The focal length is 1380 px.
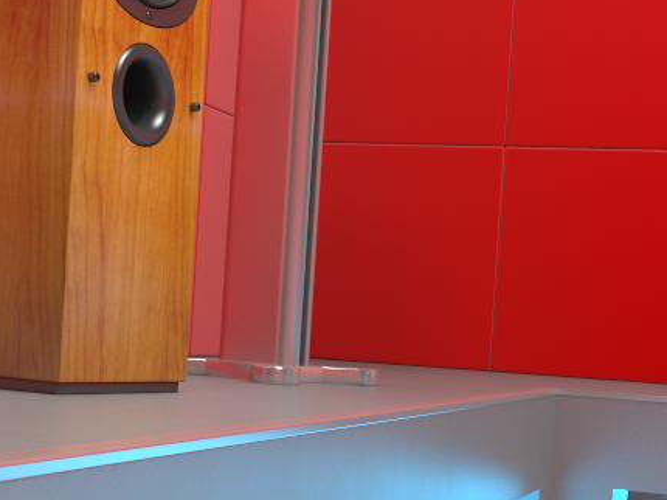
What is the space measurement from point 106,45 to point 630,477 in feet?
3.93

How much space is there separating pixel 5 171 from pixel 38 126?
2.2 inches

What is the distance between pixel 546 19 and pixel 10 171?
1.95 meters

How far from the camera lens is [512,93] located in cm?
307

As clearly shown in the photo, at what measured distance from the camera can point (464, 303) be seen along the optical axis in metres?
3.07

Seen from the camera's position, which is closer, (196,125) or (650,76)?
(196,125)

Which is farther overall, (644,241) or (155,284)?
(644,241)

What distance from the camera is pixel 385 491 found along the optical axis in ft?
4.32

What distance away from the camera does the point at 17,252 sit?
1.32 m

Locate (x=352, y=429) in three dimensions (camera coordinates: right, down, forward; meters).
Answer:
(0.02, 0.16, 1.21)

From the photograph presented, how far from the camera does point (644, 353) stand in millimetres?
2935

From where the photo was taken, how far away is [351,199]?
318 centimetres

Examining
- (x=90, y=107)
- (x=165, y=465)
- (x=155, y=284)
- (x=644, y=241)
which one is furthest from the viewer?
(x=644, y=241)

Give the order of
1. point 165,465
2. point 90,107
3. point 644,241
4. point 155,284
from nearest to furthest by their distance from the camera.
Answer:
point 165,465, point 90,107, point 155,284, point 644,241

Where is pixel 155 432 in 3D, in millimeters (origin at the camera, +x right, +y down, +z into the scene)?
(-123, 126, 950)

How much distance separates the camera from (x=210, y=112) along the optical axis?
9.15 ft

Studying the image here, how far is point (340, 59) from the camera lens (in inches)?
126

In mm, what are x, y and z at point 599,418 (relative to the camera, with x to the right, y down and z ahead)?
(424, 268, 2168)

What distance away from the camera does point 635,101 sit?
2.98 meters

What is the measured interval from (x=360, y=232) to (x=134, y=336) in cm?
181

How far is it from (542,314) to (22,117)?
187 cm

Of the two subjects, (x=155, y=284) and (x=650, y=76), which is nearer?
(x=155, y=284)

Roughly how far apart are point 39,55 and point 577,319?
188 centimetres
